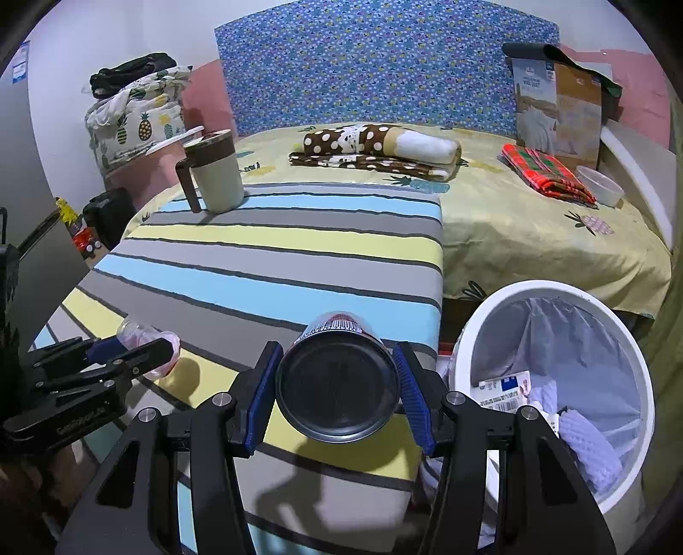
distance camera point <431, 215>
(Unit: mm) Looks like 335 mm.
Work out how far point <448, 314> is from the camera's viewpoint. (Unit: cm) I'd estimate 55.4 cm.
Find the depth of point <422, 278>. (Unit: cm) Point <422, 278> sits about 24.5 cm away.
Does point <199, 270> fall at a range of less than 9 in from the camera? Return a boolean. False
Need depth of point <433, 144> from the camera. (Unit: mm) Point <433, 144> sits about 570 mm away.
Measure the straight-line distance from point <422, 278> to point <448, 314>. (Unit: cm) About 36.2 cm, straight-line.
